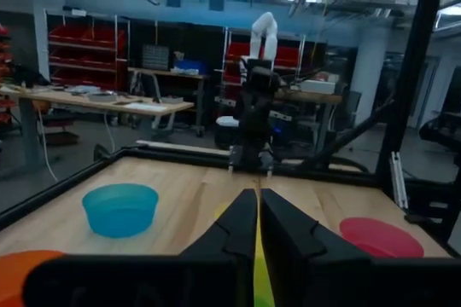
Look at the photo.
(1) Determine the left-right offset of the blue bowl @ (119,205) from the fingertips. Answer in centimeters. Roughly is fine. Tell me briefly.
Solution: I'd say 21 cm to the left.
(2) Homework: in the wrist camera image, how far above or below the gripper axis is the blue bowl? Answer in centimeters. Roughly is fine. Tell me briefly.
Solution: Go 19 cm down.
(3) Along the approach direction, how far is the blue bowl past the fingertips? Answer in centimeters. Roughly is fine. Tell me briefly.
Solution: About 32 cm.
